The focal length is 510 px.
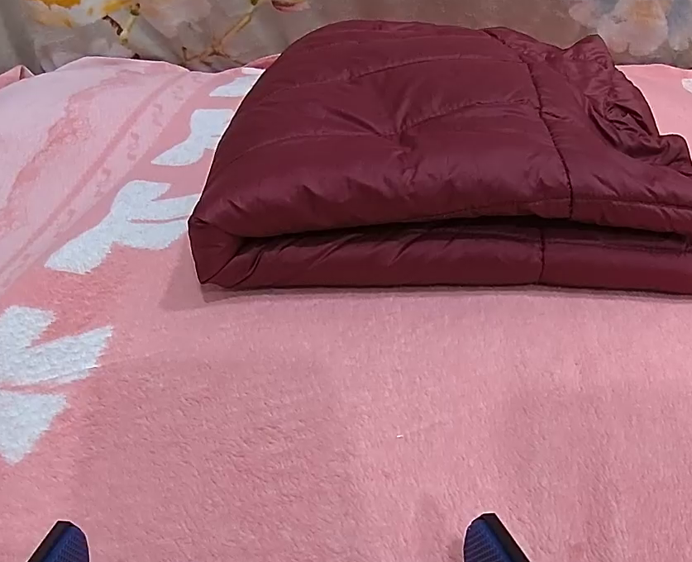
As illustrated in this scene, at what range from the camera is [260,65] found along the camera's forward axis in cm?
62.1

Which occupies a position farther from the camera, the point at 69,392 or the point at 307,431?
the point at 69,392

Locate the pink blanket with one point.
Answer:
[320, 430]

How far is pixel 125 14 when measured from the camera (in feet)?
1.859

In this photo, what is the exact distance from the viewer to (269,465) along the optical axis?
6.17 inches

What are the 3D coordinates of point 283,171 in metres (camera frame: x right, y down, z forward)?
(-0.025, -0.048, 0.216)

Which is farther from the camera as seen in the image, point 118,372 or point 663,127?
point 663,127

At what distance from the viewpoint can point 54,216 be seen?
0.350 metres

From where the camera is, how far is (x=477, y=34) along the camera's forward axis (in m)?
0.319

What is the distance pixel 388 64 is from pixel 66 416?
25.1 cm

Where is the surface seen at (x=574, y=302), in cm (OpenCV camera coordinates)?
(9.9, 0.6, 20.6)

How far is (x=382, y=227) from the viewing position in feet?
0.708

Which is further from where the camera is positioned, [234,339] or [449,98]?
[449,98]

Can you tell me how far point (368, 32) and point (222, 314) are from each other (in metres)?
0.240

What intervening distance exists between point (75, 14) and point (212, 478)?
0.663m

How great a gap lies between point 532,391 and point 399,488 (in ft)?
0.200

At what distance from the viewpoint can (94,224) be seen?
12.73 inches

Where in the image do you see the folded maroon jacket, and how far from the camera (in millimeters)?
(452,165), 205 millimeters

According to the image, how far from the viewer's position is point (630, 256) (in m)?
0.201
